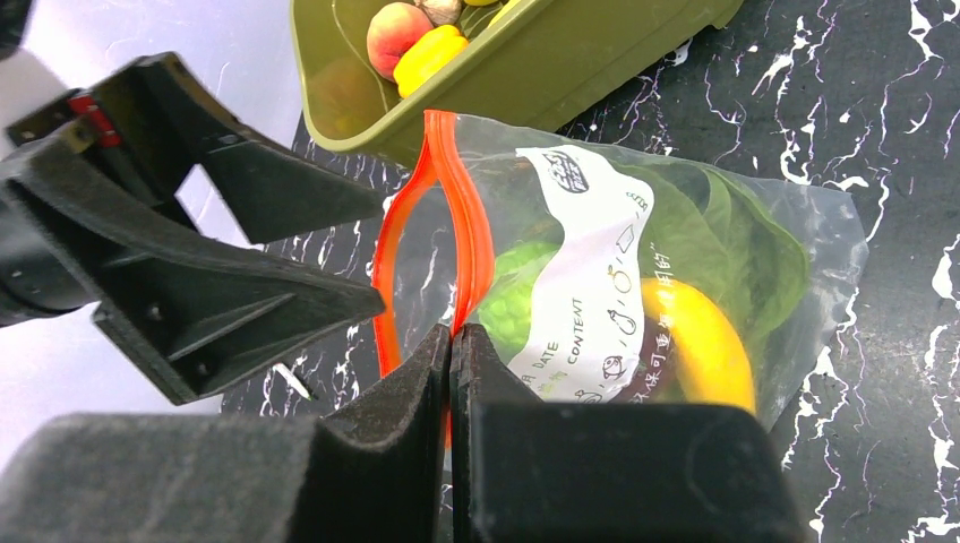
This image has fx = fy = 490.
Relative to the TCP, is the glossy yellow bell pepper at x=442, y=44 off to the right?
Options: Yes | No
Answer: No
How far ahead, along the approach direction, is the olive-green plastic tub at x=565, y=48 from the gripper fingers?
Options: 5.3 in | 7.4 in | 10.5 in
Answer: 10.5 in
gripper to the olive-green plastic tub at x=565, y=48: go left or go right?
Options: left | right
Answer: right
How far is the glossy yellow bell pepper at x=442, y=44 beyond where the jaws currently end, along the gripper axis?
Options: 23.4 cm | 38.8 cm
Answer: 38.8 cm
